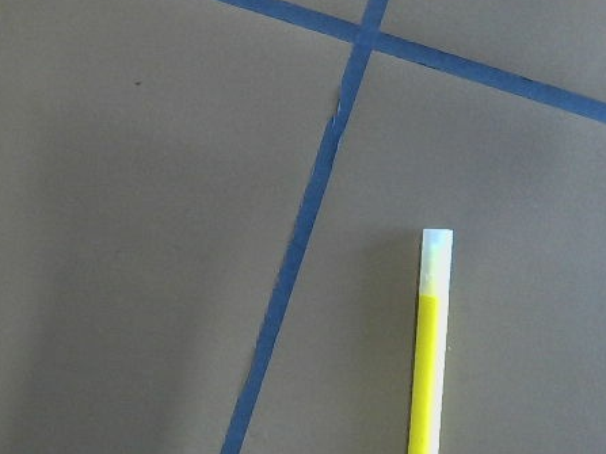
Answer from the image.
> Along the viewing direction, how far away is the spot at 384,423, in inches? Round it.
13
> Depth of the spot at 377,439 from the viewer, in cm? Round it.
34
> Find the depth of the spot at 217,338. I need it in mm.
341
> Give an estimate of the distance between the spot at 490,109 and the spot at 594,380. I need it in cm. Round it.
16
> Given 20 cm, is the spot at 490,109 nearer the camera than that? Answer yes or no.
No.
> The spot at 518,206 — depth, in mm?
345
